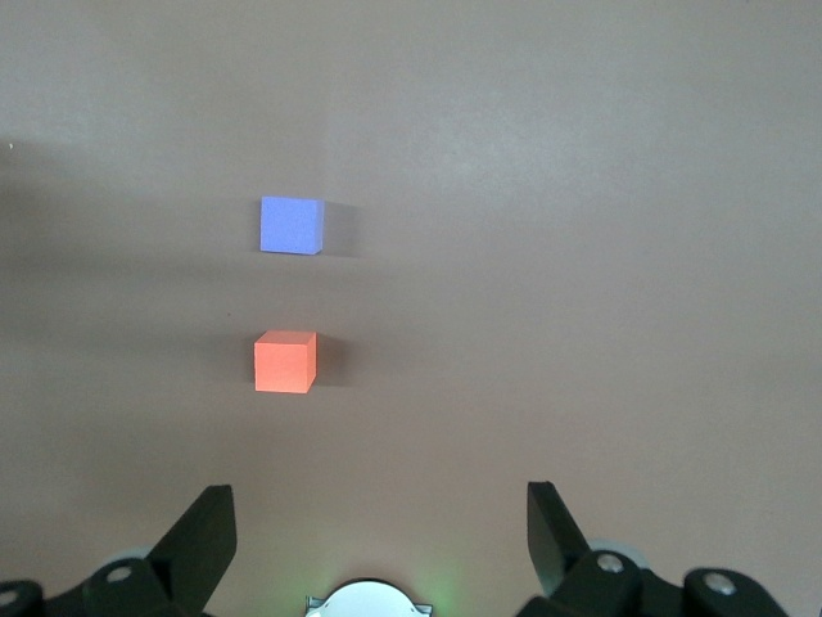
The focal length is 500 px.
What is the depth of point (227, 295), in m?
0.623
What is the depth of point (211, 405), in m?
0.656
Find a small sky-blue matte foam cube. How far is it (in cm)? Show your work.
Position in the image: (289, 219)
Endpoints: (261, 223), (321, 227)
Span in pixels = √((321 - 261)² + (227 - 223)²) = 60 px
Physical span ≈ 6.5 cm
Depth = focal length × physical span / span in pixels = 500 × 6.5 / 60 = 54.2 cm
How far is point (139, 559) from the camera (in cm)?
10.7
